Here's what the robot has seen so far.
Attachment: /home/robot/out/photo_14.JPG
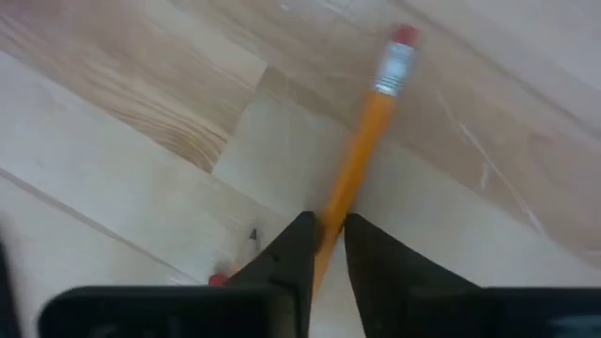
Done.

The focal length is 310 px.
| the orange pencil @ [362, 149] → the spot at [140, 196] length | 73 millimetres |
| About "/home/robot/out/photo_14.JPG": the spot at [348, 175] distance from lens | 91 millimetres |
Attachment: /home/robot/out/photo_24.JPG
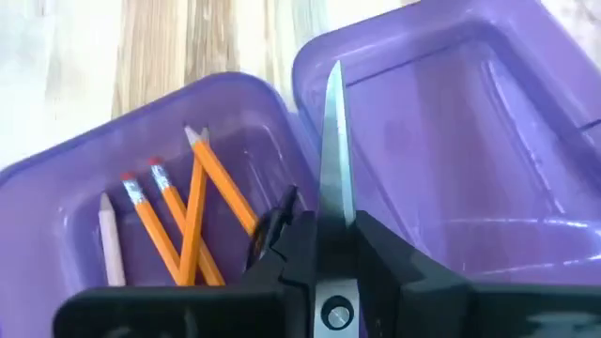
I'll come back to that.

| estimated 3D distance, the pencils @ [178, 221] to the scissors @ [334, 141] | 97 millimetres |
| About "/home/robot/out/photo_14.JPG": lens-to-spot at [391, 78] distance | 83 millimetres |
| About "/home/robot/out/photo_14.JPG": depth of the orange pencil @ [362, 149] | 89 millimetres |
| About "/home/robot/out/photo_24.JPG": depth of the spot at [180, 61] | 184 millimetres |
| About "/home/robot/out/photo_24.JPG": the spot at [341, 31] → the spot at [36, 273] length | 213 millimetres |
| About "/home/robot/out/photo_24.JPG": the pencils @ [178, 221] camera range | 150 millimetres |
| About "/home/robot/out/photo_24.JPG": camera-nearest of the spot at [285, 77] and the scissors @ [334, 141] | The scissors @ [334, 141] |
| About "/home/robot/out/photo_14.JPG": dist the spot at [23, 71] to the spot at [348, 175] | 102 millimetres |
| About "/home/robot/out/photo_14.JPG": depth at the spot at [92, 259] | 108 millimetres |
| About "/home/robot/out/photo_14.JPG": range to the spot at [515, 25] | 78 millimetres |
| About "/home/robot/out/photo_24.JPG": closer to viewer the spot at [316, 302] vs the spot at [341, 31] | The spot at [316, 302] |
